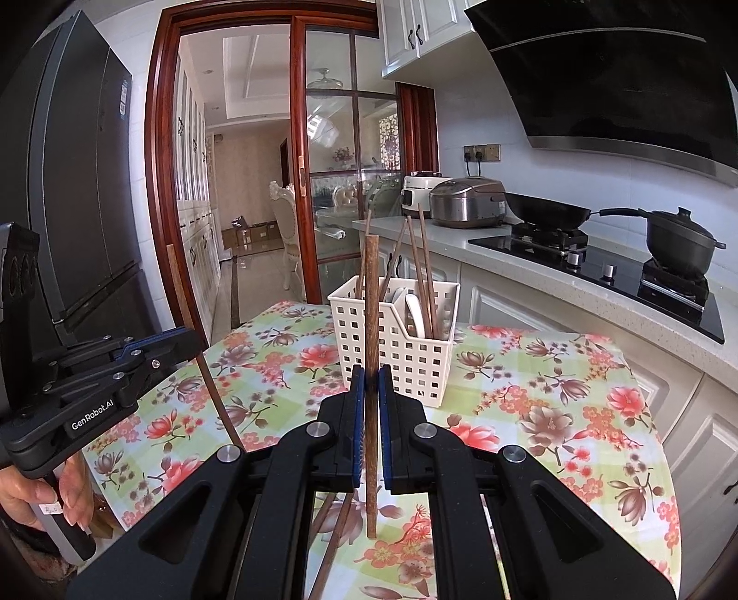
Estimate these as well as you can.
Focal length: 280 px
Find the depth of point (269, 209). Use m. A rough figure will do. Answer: 5.59 m.
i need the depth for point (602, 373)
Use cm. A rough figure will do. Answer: 36 cm.
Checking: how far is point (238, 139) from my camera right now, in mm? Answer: 4636 mm.
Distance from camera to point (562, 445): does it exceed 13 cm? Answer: Yes.
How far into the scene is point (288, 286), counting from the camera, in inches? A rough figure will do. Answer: 117 in.
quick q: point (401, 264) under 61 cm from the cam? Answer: No.
